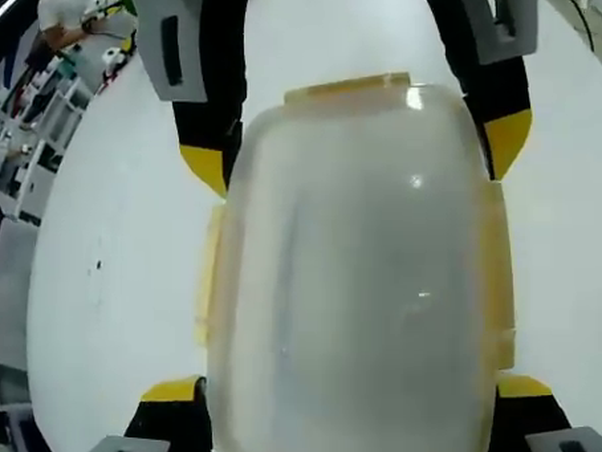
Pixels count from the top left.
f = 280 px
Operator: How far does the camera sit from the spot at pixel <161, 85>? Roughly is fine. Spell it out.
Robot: nine centimetres
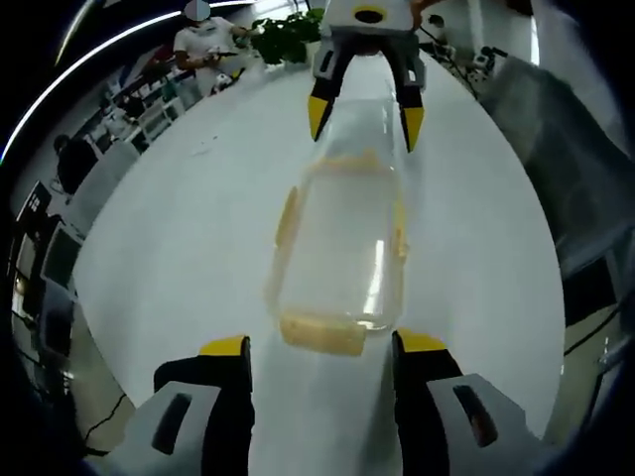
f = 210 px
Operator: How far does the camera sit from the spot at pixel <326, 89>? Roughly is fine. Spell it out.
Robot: seventeen centimetres
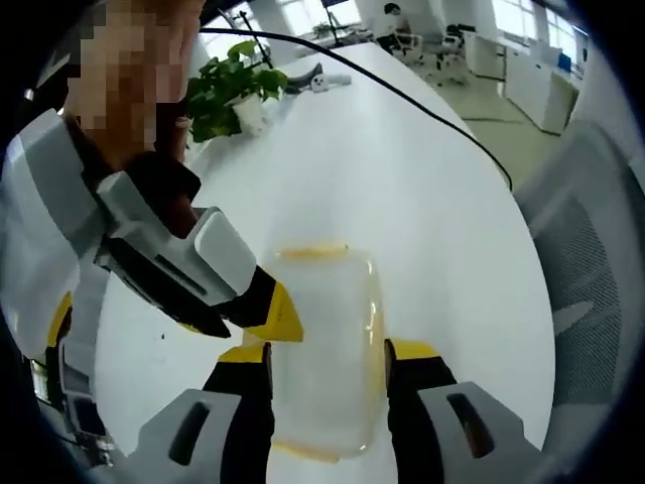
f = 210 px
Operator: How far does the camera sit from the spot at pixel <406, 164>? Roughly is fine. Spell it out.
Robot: thirty centimetres
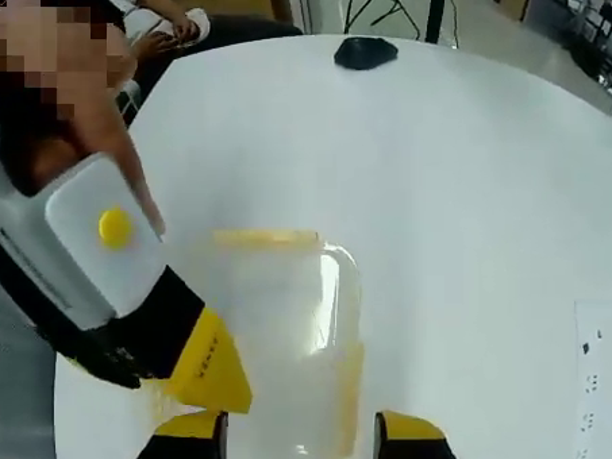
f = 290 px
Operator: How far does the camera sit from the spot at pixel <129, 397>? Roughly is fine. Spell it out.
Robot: nineteen centimetres
